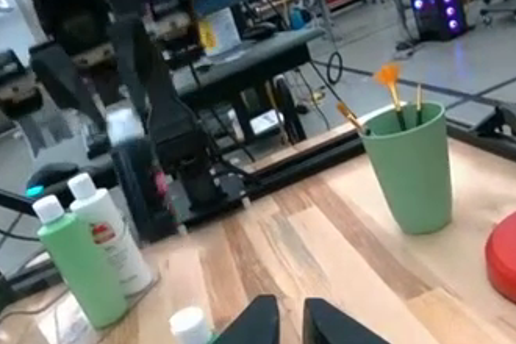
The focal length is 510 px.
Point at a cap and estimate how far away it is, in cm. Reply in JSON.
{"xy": [189, 324], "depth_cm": 37.9}
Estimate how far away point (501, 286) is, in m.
0.422
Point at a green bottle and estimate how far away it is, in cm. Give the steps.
Location: (89, 274)
Opposite edges: (42, 197), (116, 320)
Size in the image = sqrt((116 - 42)^2 + (320 - 197)^2) = 144 px
Physical size: about 17.1 cm
Distance from the camera = focal length * physical size / size in the image = 510 * 17.1 / 144 = 60.6 cm
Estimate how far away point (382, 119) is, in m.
0.546
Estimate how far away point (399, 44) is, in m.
4.817
